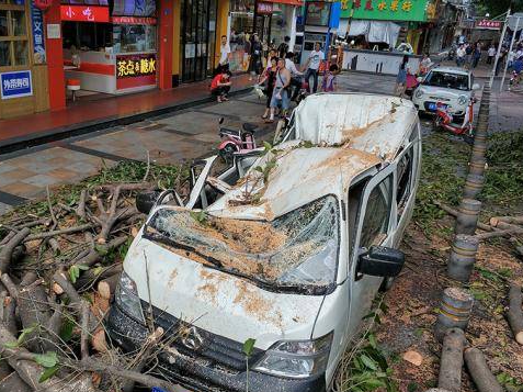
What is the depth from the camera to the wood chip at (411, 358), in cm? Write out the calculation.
Edges: (403, 353), (422, 362)
Actual size across the view ~ 18.9 cm
Size in the image = sqrt((422 - 403)**2 + (362 - 353)**2) = 21 px
Focal length ~ 490 px
Depth = focal length * actual size / size in the image = 490 * 18.9 / 21 = 441.0 cm
